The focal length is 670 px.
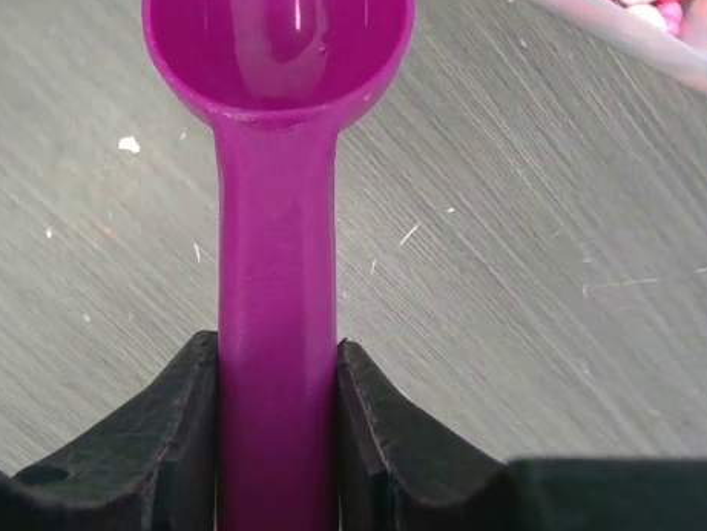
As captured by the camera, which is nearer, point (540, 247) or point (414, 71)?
point (414, 71)

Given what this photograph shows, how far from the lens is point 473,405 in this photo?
1.325ft

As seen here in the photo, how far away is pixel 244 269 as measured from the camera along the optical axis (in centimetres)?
11.5

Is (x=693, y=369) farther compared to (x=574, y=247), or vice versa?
(x=693, y=369)

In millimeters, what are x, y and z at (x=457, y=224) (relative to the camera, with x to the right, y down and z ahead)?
(56, -22, 367)

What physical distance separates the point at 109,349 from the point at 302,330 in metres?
0.27

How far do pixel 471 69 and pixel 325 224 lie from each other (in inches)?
9.88

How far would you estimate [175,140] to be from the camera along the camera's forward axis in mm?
327

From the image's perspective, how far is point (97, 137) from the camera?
0.32 meters

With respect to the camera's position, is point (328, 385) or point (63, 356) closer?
point (328, 385)

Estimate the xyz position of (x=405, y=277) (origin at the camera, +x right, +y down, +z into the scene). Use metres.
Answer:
(0.028, 0.006, 0.371)

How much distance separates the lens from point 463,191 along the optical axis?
362mm

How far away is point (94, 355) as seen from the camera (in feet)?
1.16

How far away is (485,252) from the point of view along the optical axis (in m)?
0.38

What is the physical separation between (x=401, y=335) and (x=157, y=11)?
27.8cm

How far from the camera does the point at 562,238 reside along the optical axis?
38.1cm

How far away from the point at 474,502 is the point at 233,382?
77 millimetres

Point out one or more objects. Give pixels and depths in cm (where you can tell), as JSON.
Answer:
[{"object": "magenta scoop", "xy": [279, 32], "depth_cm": 13.8}, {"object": "clear compartment tray", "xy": [571, 9]}]
